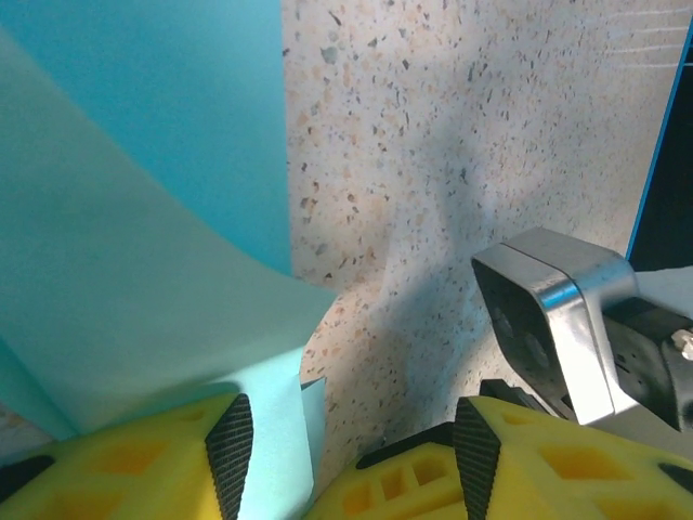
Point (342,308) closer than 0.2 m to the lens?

yes

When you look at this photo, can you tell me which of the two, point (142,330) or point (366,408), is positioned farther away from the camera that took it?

point (366,408)

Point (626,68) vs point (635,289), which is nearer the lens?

point (635,289)

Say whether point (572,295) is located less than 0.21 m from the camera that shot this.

yes

